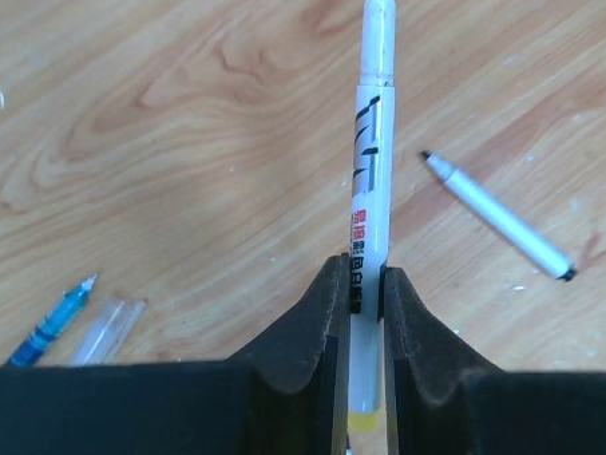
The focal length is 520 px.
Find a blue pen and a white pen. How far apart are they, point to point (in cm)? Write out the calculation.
Blue pen: at (58, 320), depth: about 21.3 cm
White pen: at (467, 190), depth: about 22.8 cm
Offset in the image plane: about 17.9 cm
Depth offset = 22.8 - 21.3 = 1.5 cm
Distance = sqrt(offset in the image plane^2 + depth offset^2) = sqrt(17.9^2 + 1.5^2) = 18.0 cm
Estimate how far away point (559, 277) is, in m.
0.232
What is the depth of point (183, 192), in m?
0.226
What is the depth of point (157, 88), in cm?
22.6
